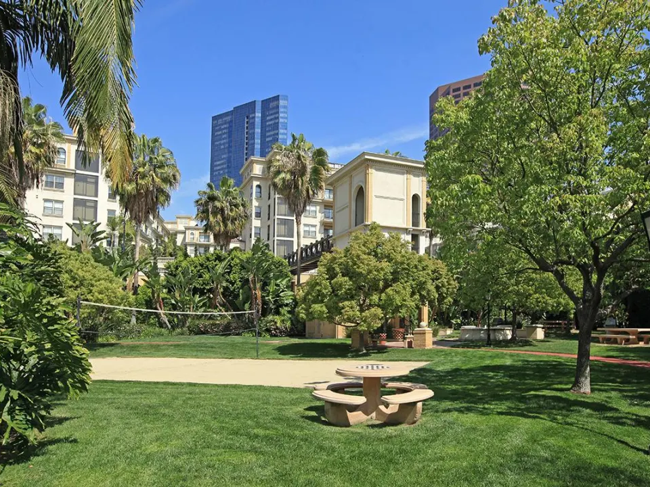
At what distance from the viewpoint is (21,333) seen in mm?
5875

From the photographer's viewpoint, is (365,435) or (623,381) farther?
(623,381)

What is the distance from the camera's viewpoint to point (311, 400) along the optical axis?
1062 centimetres

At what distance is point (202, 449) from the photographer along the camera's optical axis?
22.5 ft

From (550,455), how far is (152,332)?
2896cm

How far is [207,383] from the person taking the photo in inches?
541

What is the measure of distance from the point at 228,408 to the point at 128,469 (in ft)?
11.8

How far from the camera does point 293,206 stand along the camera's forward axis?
3888cm

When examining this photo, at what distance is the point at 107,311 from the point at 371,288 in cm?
1372

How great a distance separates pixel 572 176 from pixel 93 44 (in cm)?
769

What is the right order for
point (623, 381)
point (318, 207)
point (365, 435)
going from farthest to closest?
1. point (318, 207)
2. point (623, 381)
3. point (365, 435)

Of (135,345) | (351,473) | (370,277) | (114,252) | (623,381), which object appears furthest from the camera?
(114,252)

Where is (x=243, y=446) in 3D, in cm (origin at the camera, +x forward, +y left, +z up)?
(697, 103, -258)

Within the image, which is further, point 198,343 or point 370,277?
point 198,343

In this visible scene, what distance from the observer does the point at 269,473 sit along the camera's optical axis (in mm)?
5935

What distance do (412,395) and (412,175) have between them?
3011 cm

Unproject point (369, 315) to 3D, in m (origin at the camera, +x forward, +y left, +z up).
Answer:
(21.27, -1.73, -2.80)

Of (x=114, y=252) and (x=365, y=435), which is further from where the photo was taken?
(x=114, y=252)

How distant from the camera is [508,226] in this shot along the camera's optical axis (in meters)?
10.8

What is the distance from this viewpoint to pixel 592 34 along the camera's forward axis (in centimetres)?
1011

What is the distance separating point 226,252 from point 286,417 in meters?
34.8

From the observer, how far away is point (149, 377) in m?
15.6

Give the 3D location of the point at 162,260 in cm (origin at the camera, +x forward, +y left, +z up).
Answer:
(5976, 1759, -180)
